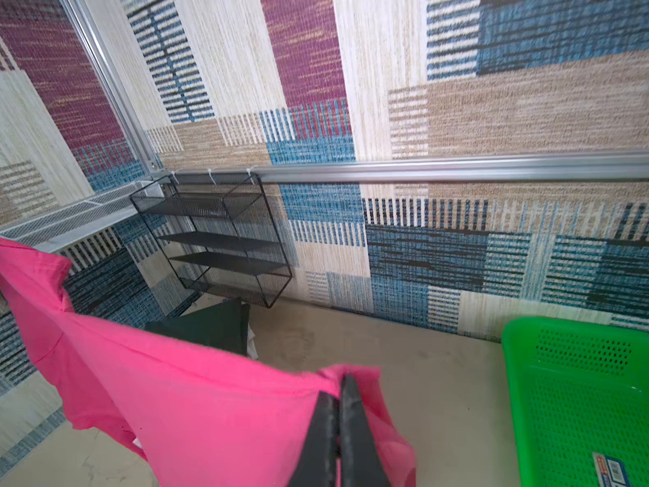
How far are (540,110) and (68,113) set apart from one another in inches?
38.29

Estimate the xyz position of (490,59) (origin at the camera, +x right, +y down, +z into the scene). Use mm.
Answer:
(238, -246, 379)

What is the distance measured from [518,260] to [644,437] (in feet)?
0.982

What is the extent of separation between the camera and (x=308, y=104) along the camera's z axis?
0.535 m

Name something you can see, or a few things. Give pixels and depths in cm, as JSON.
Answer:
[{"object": "green perforated basket", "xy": [583, 350], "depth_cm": 47.7}]

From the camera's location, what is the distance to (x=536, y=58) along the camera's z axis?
357 millimetres

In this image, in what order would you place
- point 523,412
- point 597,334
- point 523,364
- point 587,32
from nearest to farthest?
point 587,32, point 523,412, point 597,334, point 523,364

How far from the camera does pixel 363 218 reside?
62.4 centimetres

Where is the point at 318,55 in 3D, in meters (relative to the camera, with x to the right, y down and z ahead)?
(-0.009, -0.309, 0.478)

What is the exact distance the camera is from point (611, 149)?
1.204 feet

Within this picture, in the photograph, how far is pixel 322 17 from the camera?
0.444 meters

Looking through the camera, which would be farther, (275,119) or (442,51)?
(275,119)

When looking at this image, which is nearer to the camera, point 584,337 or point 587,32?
point 587,32

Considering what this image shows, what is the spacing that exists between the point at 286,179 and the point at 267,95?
16.0 centimetres

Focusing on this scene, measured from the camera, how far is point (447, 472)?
1.402 feet

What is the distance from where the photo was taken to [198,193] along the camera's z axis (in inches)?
30.32

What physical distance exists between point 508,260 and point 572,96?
0.272 m

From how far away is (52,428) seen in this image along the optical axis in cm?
69.7
